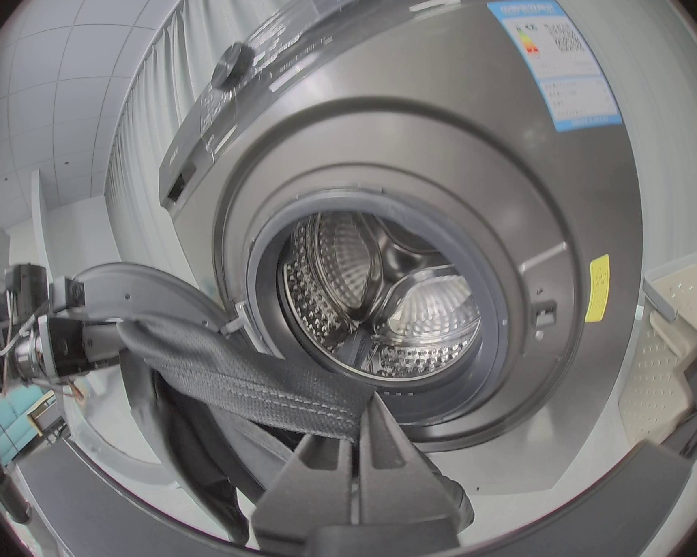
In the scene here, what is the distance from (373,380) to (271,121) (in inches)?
15.79

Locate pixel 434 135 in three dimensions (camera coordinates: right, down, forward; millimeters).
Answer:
(62, -103, 128)

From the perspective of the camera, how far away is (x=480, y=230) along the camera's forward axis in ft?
0.47

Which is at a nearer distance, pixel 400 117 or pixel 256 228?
pixel 400 117

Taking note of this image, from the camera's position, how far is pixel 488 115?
0.10 m

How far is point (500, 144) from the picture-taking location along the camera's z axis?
0.11 meters

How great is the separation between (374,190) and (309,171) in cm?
6.9

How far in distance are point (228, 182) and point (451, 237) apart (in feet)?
0.83

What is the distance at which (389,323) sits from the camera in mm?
568

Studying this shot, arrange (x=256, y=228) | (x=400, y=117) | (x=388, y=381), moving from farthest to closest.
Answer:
(x=388, y=381), (x=256, y=228), (x=400, y=117)

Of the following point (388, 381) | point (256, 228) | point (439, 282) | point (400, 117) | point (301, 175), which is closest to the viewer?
point (400, 117)

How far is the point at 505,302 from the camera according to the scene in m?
0.15

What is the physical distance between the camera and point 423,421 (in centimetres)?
23.9

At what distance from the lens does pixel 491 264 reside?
0.15 meters

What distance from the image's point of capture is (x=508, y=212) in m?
0.13

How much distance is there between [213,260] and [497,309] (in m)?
0.38

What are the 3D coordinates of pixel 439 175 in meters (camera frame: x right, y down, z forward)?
(0.068, -0.077, 0.141)

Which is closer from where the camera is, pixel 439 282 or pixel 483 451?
pixel 483 451

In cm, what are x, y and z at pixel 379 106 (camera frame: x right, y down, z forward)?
(2.3, -13.1, 13.1)

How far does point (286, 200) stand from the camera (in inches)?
8.13

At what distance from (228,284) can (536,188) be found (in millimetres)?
397

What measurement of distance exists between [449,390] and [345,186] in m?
0.27

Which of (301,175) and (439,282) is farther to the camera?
(439,282)
